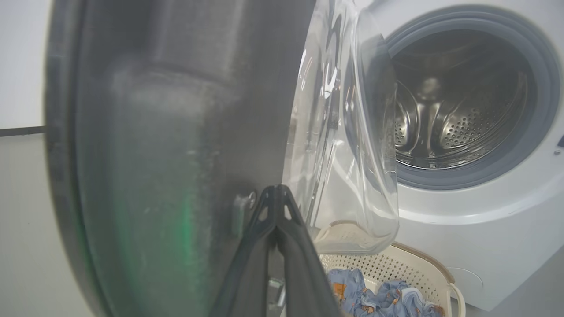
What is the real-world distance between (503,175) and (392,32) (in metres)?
0.322

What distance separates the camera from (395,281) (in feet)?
1.682

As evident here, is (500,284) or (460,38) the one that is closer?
(460,38)

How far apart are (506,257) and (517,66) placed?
364 mm

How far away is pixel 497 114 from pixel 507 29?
0.136 meters

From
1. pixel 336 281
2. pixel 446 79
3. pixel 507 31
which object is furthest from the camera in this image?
pixel 336 281

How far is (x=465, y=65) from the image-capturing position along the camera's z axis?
13.61 inches

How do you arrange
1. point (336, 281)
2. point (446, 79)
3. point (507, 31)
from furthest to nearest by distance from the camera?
point (336, 281) > point (446, 79) > point (507, 31)

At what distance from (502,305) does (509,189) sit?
35.8 centimetres

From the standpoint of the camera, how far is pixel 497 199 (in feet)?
1.275

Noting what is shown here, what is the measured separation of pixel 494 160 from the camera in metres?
0.374

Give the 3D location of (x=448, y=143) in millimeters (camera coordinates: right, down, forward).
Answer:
(326, -19, 415)

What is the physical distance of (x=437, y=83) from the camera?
1.255ft

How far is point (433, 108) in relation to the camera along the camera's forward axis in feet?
1.333

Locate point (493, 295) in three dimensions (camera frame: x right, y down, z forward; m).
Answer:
(0.469, 0.312, 0.449)

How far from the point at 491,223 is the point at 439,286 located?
0.555 feet

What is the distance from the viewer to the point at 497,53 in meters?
0.311

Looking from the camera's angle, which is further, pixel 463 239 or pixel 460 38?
pixel 463 239

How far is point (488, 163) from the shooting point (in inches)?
14.93

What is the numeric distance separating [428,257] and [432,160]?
0.221 meters

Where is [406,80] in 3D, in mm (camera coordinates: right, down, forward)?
(236, -135, 402)

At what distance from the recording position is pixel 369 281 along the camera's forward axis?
0.551 metres
